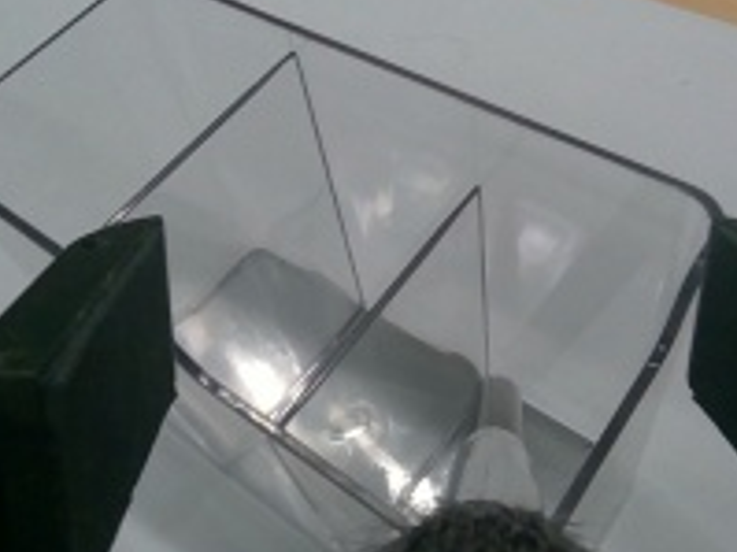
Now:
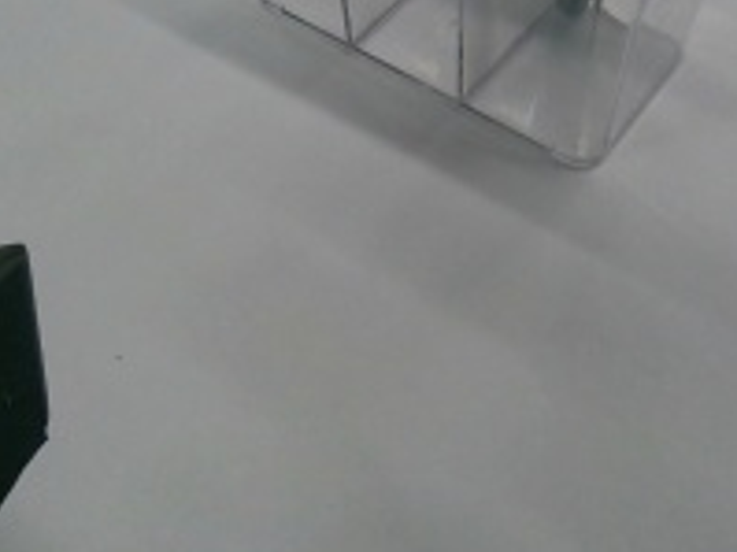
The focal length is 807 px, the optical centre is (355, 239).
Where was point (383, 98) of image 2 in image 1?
[263, 545]
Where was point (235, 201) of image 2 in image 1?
out of view
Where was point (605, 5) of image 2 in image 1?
out of view
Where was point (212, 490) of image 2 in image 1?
out of view
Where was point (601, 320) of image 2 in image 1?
out of view
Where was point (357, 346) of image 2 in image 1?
out of view
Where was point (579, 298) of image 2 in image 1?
out of view
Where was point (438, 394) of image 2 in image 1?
out of view
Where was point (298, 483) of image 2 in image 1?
out of view
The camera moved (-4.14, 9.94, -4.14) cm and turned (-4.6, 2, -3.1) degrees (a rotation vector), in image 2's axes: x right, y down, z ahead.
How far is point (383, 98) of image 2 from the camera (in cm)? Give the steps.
In image 1: (263, 545)
Lens distortion: small
Corrected for the turn = (263, 545) rotated by (4.6, -2, 3.1) degrees = (223, 468)
Parallax in y = 468 - 98 = 370 px
Pixels from centre = 468 - 239 = 229 px
Depth = (focal length × move down - pixels from centre × move ahead) / parallax = (807 × 9.94 - 229 × (-4.14)) / 370 = (8021.58 - (-948.06)) / 370 = 8969.64 / 370 = 24.2 cm
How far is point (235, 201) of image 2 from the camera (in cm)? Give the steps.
In image 1: out of view, so can't triangulate
Depth ≈ 22.7 cm
